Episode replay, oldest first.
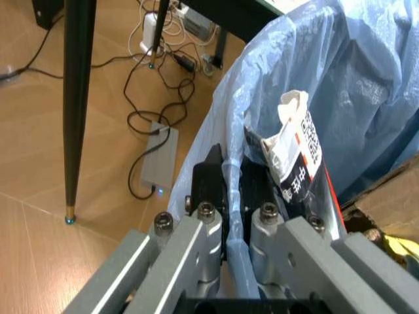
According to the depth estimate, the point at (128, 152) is 95.7cm from the camera.
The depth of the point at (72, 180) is 60.9cm.
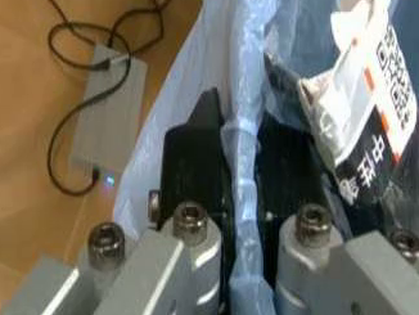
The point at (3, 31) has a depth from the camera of 97.6cm.
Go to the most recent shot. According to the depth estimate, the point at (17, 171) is 86.5cm from the camera.
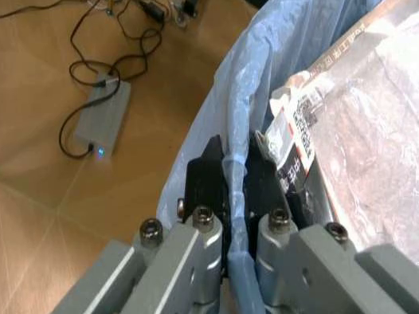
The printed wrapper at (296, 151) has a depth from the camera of 13.8cm.
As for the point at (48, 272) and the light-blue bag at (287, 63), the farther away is the point at (48, 272).
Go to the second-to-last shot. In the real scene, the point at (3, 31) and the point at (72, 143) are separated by 28.0cm, point to point.
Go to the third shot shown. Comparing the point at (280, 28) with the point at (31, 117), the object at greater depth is the point at (31, 117).
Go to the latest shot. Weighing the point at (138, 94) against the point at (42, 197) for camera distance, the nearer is the point at (42, 197).
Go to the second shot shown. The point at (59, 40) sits 102.7cm from the camera.
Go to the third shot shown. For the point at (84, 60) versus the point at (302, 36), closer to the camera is the point at (302, 36).
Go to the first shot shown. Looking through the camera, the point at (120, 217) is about 82.7cm away.
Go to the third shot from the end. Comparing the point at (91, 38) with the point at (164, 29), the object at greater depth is the point at (164, 29).
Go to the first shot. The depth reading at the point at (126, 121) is 102.4cm.
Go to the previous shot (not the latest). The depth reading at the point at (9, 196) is 84.1cm.
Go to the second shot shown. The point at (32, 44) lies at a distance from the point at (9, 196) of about 30.6cm.
